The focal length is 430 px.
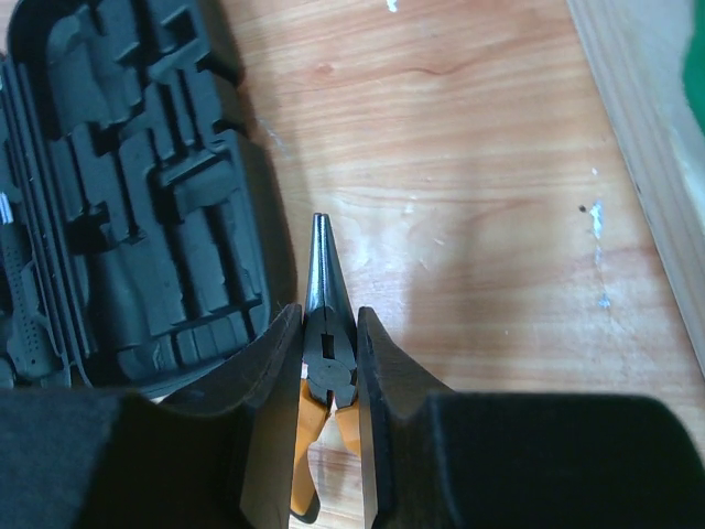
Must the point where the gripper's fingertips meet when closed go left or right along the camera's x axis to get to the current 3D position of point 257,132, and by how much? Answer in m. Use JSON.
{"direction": "left", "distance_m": 0.044}

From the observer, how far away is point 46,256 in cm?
25.9

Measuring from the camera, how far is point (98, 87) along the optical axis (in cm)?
26.2

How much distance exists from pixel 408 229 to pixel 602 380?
0.100 m

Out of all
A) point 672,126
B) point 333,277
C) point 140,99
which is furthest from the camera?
point 140,99

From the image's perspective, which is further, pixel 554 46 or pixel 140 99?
pixel 140 99

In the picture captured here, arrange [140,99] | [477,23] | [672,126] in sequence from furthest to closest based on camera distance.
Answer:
[140,99]
[477,23]
[672,126]

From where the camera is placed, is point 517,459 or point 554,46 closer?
point 517,459

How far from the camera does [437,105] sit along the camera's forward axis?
0.192 meters

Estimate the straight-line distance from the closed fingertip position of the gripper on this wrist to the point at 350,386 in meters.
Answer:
0.024

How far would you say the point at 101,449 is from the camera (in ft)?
0.100

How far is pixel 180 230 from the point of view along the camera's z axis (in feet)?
0.745

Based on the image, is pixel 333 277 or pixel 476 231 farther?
pixel 476 231

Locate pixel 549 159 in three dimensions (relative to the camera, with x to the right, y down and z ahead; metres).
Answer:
(0.082, -0.042, 0.174)

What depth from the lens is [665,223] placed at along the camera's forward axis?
0.516 ft

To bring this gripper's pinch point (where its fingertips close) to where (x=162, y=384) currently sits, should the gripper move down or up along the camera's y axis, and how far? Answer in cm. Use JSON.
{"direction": "down", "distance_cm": 4.8}

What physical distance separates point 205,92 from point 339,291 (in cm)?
13.2

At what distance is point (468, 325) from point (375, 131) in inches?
3.94

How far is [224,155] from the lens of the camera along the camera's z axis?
0.694ft

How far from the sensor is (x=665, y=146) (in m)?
0.157

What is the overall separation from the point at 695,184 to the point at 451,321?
0.341 ft

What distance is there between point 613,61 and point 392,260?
0.118 m

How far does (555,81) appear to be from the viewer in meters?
0.173

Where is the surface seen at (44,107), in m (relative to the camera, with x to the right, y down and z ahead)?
(-0.195, -0.099, 0.271)

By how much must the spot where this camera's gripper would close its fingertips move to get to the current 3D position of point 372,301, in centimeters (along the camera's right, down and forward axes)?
(1.8, 0.0, 5.7)

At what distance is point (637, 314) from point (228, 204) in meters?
0.187

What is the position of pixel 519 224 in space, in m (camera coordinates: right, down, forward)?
(0.071, -0.016, 0.179)
